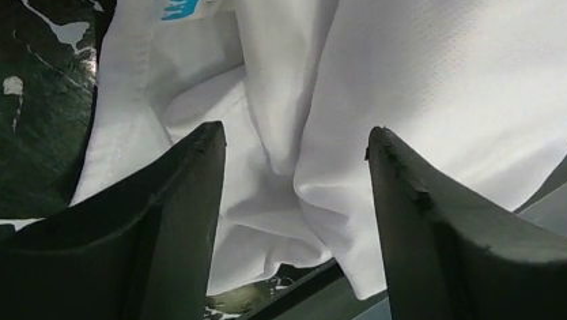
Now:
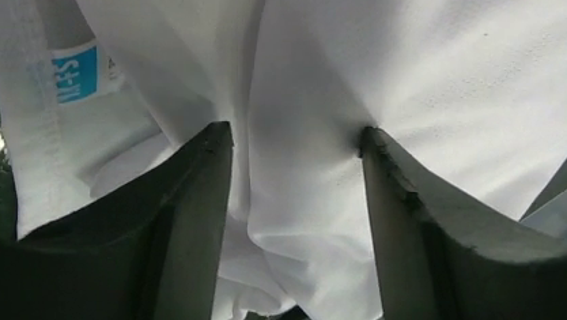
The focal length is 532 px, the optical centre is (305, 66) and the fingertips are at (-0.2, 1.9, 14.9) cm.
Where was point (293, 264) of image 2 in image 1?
[333, 217]
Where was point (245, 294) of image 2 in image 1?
[281, 247]
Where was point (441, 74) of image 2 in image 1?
[517, 23]
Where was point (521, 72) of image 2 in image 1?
out of view
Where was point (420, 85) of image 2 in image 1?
[499, 31]
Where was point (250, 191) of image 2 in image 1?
[302, 143]
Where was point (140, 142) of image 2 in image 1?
[214, 76]
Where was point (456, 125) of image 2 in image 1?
[505, 86]
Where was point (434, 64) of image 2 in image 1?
[516, 11]
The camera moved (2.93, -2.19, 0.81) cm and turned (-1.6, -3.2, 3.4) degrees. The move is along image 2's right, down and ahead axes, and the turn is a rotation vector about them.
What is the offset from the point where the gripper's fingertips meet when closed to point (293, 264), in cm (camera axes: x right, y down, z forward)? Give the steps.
Same point in image 1: (333, 217)
Lens distortion: small
With the camera's turn undone = (333, 217) rotated by (1.6, 3.2, -3.4) degrees = (371, 199)
Disparity in x = 371 - 293 = 78 px
Pixels from centre = 371 - 305 = 66 px
Depth = (focal length * move right - pixels from centre * move ahead) / disparity = (532 * 2.93 - 66 * 0.81) / 78 = (1558.76 - 53.46) / 78 = 1505.3 / 78 = 19.3 cm
Right of the camera = (x - centre x) * depth / focal length = (293 - 305) * 19.3 / 532 = -0.4 cm
Down from the camera = (y - centre y) * depth / focal length = (264 - 66) * 19.3 / 532 = 7.2 cm
From the fingertips = (right, down, depth) - fingertips = (-0.4, 7.2, 19.3) - (-0.2, 1.9, 14.9) = (-0.2, 5.3, 4.4) cm
Would the fingertips close on that exact spot? no
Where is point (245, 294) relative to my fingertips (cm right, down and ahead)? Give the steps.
Same point in image 1: (281, 247)
Lens distortion: small
With the camera's turn undone = (281, 247) rotated by (1.6, 3.2, -3.4) degrees = (321, 231)
Disparity in x = 321 - 245 = 76 px
Pixels from centre = 321 - 305 = 16 px
Depth = (focal length * move right - pixels from centre * move ahead) / disparity = (532 * 2.93 - 16 * 0.81) / 76 = (1558.76 - 12.96) / 76 = 1545.8 / 76 = 20.3 cm
Right of the camera = (x - centre x) * depth / focal length = (245 - 305) * 20.3 / 532 = -2.3 cm
Down from the camera = (y - centre y) * depth / focal length = (294 - 66) * 20.3 / 532 = 8.7 cm
From the fingertips = (right, down, depth) - fingertips = (-2.3, 8.7, 20.3) - (-0.2, 1.9, 14.9) = (-2.1, 6.8, 5.4) cm
Would the fingertips close on that exact spot? no
